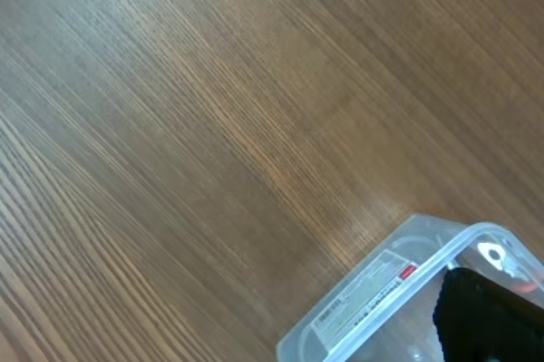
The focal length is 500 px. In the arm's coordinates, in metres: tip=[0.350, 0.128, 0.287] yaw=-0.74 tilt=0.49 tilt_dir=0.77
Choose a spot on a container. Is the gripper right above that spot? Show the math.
Container: at (391, 351)
Spot straight below the gripper: (191, 168)
Error right in the image ≈ 0.163 m
Error up in the image ≈ -0.145 m
Image right, in the arm's axes = (cos(yaw), sin(yaw)) = (cos(-0.74), sin(-0.74)) = (0.738, -0.674)
Image up, in the arm's axes = (-sin(yaw), cos(yaw)) = (0.674, 0.738)
Move = error right × image right + error up × image up = 0.163 × (0.738, -0.674) + (-0.145) × (0.674, 0.738) = (0.023, -0.217) m
Goal = tip + move = (0.350, 0.128) + (0.023, -0.217) = (0.373, -0.089) m
Length of the move = √(0.023² + (-0.217)²) = 0.218 m
Lined up (within 0.02 m)? 0.218 ≥ 0.02, so no
